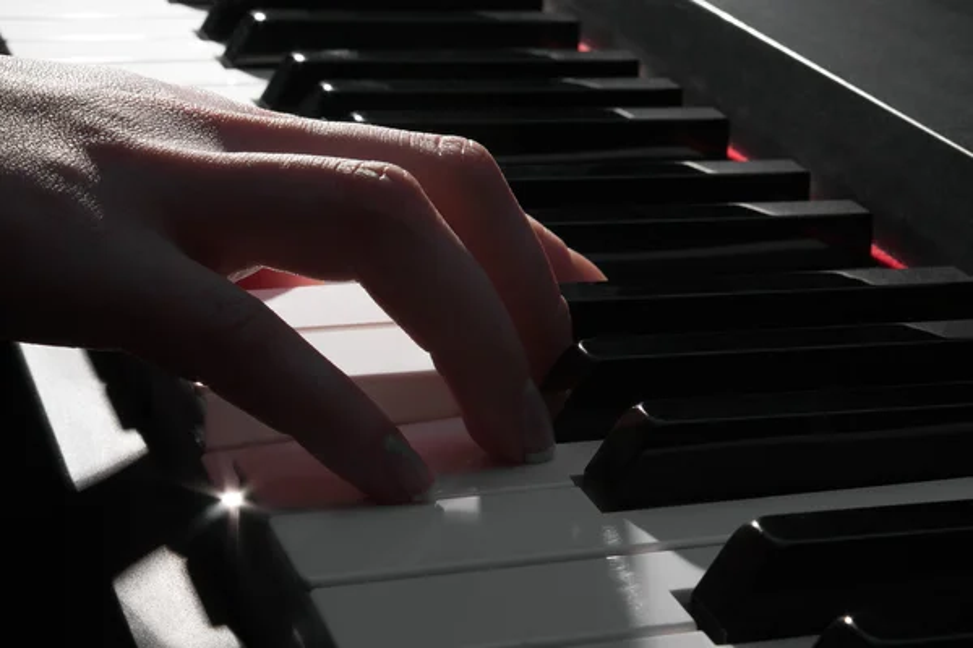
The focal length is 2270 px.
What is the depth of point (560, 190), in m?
0.463
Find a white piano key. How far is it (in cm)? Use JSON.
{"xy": [432, 444], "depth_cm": 37.6}
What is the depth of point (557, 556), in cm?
33.2
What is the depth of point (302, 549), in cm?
33.0
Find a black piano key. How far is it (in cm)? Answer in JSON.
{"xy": [761, 282], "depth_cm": 41.7}
